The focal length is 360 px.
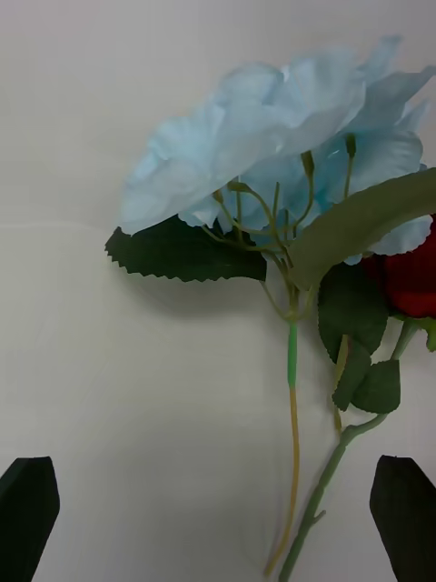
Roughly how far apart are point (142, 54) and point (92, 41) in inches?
1.04

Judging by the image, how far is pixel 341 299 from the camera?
20.7 centimetres

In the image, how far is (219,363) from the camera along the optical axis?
215 millimetres

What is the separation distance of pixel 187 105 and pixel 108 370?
158 mm

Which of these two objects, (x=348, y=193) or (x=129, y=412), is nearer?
(x=348, y=193)

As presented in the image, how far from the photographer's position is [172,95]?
7.91 inches

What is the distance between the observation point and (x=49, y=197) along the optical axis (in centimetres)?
18.8

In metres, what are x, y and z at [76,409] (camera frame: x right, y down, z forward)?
(-0.077, 0.066, 0.196)

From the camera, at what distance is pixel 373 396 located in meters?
0.221

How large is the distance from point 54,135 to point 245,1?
13.8 cm

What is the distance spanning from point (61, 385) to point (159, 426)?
6.0 centimetres

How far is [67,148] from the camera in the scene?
0.620 ft

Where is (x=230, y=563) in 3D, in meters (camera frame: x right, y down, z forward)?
(0.009, 0.172, 0.223)

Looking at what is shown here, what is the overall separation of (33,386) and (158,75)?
185 millimetres

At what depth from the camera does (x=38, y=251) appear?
0.188 metres

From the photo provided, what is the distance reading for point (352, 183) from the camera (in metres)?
0.147

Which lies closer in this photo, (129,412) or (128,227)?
(128,227)

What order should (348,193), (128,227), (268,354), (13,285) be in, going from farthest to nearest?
(268,354) > (13,285) > (348,193) > (128,227)

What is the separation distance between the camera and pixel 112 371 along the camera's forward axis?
200mm

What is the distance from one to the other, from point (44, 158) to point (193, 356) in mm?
135

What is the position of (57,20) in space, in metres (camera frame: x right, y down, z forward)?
(-0.083, -0.142, 0.185)

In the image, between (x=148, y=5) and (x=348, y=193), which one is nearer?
(x=348, y=193)

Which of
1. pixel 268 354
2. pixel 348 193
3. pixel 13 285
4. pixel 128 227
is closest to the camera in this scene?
pixel 128 227
